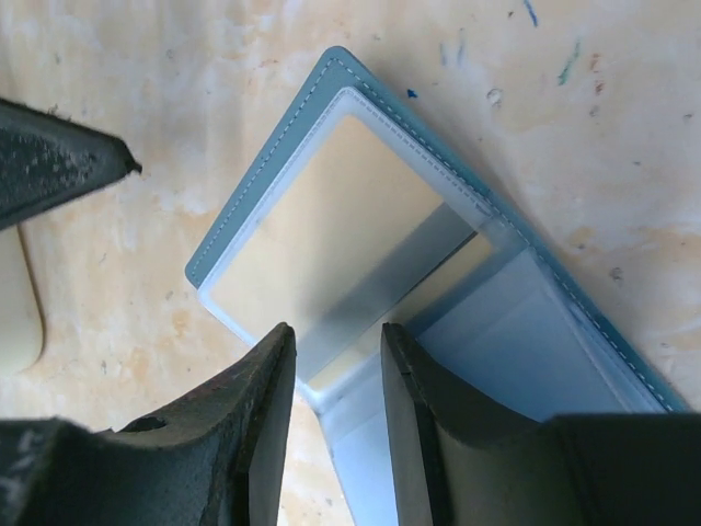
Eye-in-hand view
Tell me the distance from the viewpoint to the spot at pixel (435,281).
about 13.5 cm
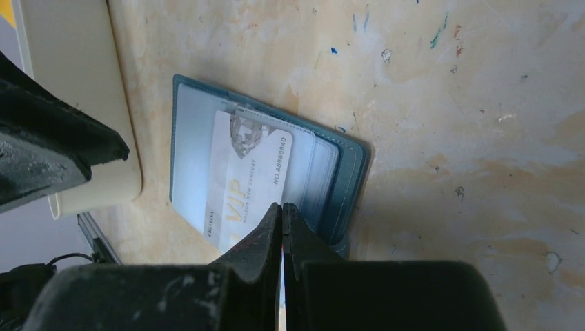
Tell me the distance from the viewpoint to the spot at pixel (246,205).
about 16.9 cm
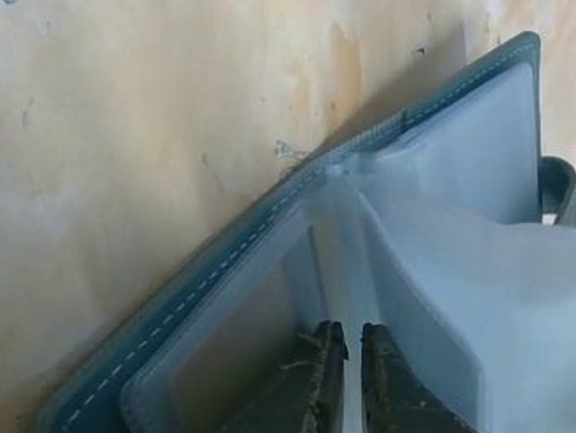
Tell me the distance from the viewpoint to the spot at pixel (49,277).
about 10.0 cm
